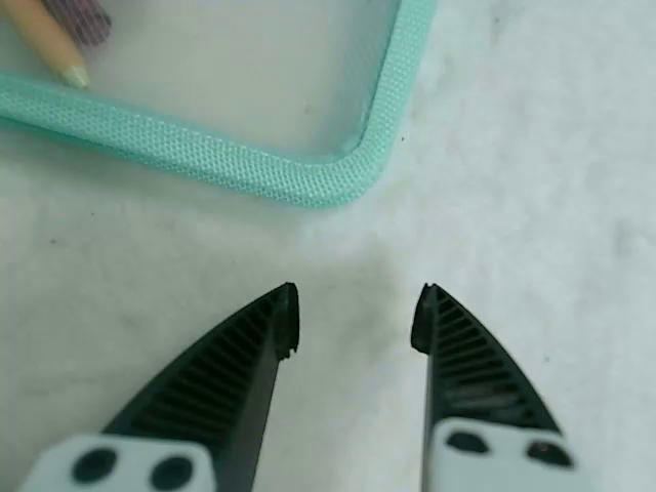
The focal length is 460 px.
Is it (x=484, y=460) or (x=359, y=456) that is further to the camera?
(x=359, y=456)

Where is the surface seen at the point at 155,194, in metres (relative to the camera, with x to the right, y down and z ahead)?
(-0.064, -0.018, 0.164)

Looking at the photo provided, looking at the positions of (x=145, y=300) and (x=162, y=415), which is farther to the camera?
(x=145, y=300)

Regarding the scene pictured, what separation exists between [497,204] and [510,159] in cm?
1.8

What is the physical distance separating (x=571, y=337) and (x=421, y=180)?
0.081 metres

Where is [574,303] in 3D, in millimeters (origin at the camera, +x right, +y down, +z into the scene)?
(90, 22, 176)

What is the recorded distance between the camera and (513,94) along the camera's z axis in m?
0.180

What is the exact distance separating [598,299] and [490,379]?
10.5cm

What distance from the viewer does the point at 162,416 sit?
0.088m

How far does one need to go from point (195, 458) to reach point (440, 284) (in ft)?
0.377

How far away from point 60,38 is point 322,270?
119 millimetres

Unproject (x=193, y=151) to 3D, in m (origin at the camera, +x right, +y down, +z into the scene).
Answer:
(-0.049, -0.032, 0.156)

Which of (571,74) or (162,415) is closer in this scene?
(162,415)

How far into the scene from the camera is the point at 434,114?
0.579 ft

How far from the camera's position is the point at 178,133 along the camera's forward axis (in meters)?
0.156

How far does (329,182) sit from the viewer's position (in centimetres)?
16.0

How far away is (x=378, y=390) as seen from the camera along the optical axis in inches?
6.45

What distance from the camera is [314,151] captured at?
170 mm

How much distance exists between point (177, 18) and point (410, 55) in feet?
0.279

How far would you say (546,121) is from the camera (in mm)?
180

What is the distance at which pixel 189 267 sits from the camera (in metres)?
0.162
